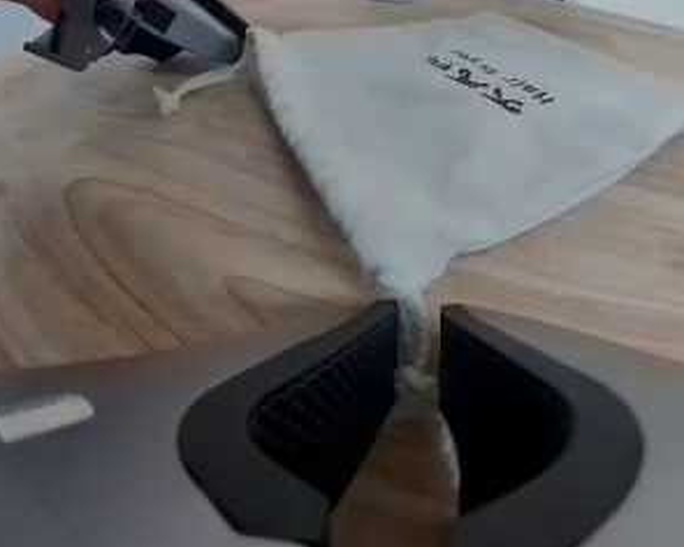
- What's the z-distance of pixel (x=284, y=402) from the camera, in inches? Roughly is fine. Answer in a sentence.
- In this image, the depth of pixel (x=284, y=402) is roughly 3 in.
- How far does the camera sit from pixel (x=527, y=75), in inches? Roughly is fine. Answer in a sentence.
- The range from the camera to pixel (x=527, y=75) is 7 in.
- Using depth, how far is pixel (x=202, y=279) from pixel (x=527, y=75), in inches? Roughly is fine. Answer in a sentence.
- The distance from pixel (x=202, y=279) to pixel (x=527, y=75) is 8 in.
